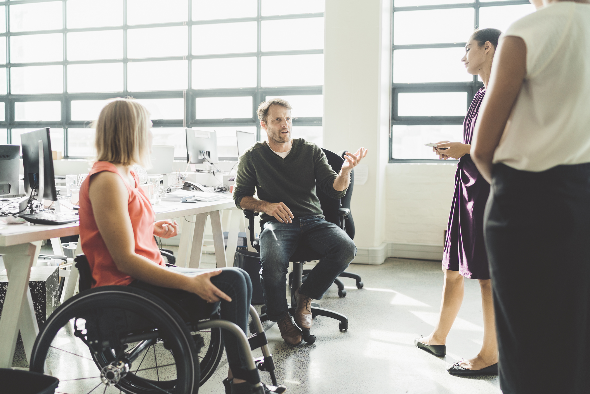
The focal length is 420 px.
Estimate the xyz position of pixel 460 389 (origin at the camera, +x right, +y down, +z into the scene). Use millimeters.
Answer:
(678, 788, 1728)

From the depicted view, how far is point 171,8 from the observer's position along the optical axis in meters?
5.04

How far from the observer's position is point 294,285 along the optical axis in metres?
2.44

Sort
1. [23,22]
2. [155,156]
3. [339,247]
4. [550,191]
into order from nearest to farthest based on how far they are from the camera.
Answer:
[550,191], [339,247], [155,156], [23,22]

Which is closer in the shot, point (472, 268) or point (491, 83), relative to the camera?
point (491, 83)

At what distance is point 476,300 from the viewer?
2.91 metres

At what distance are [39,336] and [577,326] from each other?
1325 mm

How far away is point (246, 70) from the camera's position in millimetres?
4867

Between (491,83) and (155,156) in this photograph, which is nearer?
(491,83)

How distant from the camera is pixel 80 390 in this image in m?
1.70

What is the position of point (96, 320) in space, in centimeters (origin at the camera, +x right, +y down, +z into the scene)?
(-56, 35, 118)

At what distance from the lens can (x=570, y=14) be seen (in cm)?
85

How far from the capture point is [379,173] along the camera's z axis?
4016mm

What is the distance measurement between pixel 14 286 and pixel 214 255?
2909 mm

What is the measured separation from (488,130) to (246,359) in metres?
0.91

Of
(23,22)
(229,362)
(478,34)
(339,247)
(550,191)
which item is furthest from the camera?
(23,22)

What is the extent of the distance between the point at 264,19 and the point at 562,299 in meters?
4.57

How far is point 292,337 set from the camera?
215 cm

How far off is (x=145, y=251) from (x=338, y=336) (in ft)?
4.33

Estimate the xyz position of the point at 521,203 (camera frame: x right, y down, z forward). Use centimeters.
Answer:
(47, 1, 87)

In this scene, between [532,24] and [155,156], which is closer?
[532,24]

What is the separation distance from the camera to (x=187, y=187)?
2918 mm

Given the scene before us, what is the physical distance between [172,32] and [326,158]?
11.5ft
